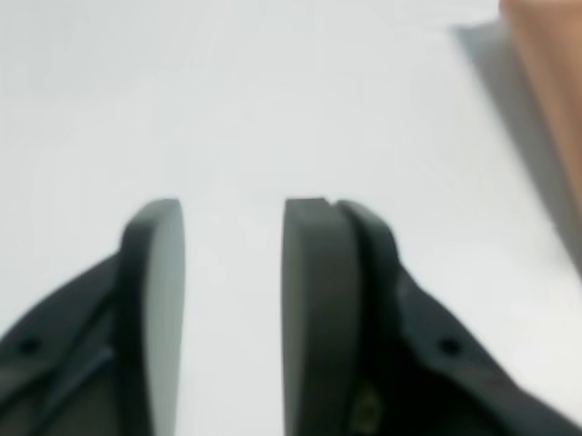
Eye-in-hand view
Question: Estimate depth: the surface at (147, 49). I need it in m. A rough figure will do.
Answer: 0.20

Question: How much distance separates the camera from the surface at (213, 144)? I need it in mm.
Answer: 184

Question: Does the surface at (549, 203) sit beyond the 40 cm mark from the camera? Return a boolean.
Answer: False

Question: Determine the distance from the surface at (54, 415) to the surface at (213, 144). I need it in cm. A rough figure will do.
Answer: 12

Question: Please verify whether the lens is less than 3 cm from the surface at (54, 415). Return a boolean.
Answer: False

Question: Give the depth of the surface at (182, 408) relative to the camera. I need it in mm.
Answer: 155

